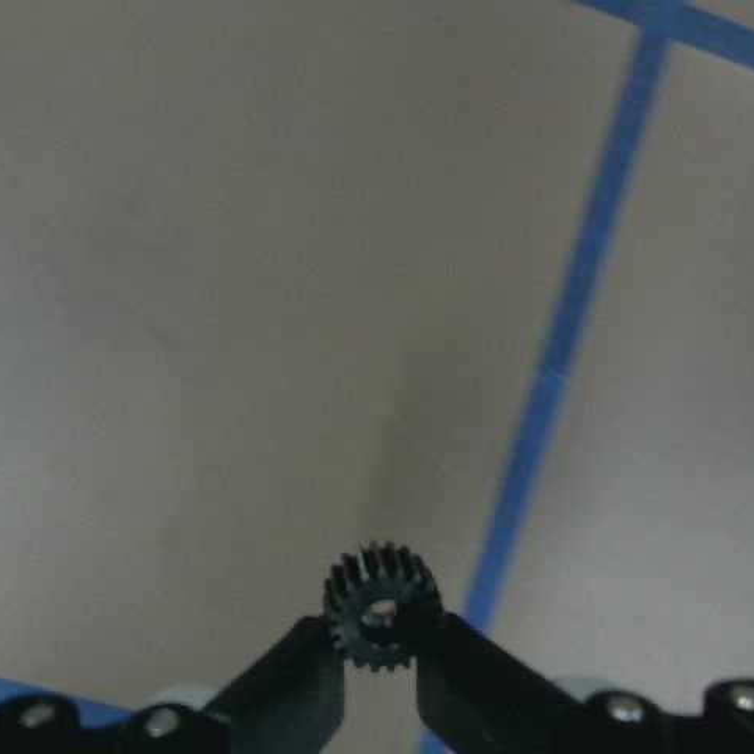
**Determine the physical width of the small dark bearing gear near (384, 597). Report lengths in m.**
That'd be about 0.020 metres.

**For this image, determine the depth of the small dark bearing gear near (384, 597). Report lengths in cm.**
I'd say 13.0 centimetres.

